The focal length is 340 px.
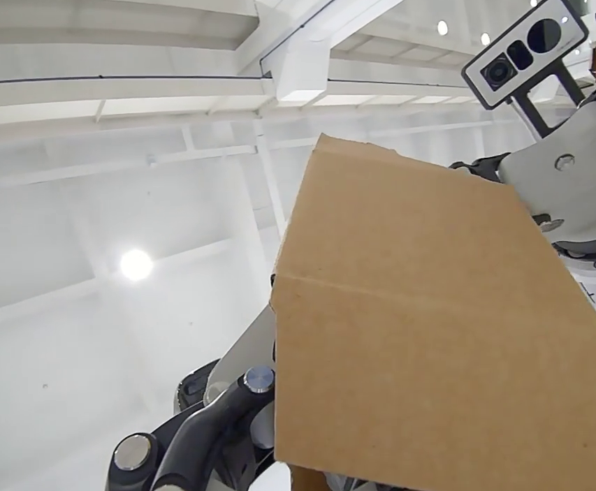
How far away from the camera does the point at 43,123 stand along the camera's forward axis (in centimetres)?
287.9

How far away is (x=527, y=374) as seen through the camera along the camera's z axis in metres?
0.059

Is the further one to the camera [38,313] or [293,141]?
[293,141]

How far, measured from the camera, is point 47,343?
2.842 m

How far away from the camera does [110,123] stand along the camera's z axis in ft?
10.420

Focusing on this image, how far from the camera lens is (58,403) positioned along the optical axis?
110.99 inches

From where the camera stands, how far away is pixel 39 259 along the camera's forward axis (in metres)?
2.920

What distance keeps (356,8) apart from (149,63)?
6.334 ft

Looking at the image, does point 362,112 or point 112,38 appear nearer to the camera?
point 112,38

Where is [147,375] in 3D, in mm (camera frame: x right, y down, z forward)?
(-1466, 1233, 3131)

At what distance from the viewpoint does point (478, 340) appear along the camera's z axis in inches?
2.49

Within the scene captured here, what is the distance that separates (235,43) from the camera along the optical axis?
3.645m

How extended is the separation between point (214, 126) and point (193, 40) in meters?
0.798

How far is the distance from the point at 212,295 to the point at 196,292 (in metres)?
0.156

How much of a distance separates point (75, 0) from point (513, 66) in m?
3.408

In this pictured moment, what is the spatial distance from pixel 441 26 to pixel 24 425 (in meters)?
6.514

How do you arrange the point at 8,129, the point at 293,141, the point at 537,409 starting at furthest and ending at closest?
1. the point at 293,141
2. the point at 8,129
3. the point at 537,409

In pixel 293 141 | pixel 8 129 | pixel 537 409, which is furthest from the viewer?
pixel 293 141

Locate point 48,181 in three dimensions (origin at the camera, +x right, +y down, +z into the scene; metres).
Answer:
(-2.198, -0.565, 2.992)

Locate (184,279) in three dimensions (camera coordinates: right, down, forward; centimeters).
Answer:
(-115.0, 32.9, 335.0)

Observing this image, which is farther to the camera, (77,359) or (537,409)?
(77,359)

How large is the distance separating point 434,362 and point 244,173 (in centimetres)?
377.0

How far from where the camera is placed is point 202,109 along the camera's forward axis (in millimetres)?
3465
